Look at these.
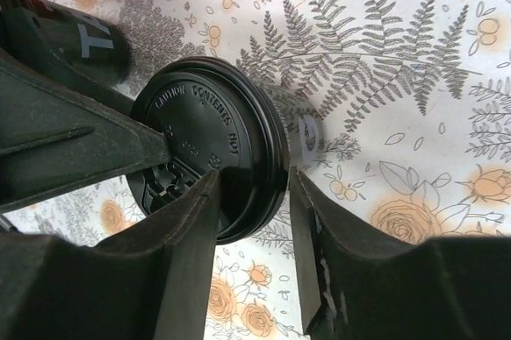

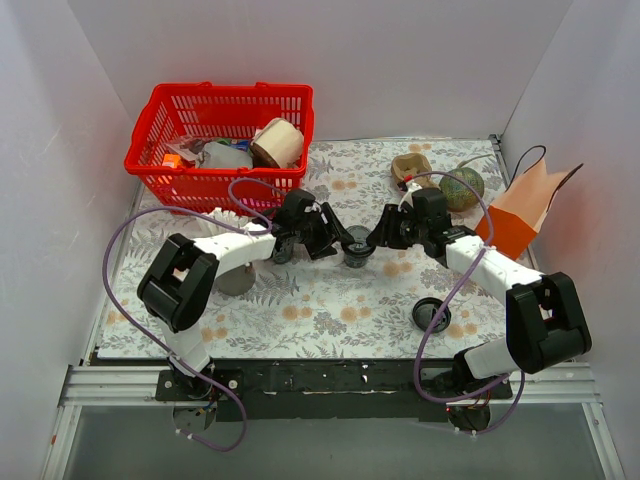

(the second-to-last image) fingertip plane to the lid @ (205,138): 0.7 inches
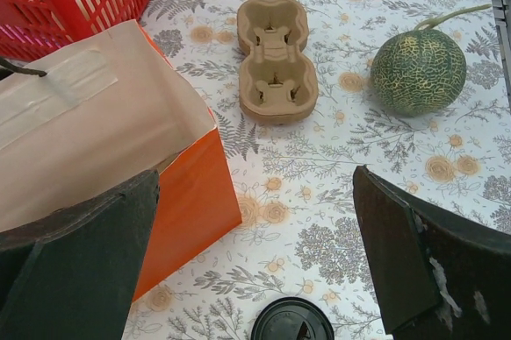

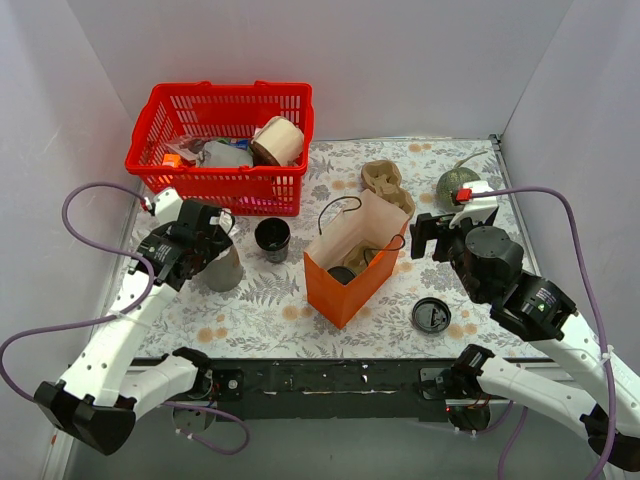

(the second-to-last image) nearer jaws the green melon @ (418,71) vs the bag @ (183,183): The bag
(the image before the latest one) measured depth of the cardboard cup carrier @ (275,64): 19.3 inches
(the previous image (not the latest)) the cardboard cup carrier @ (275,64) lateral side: Right
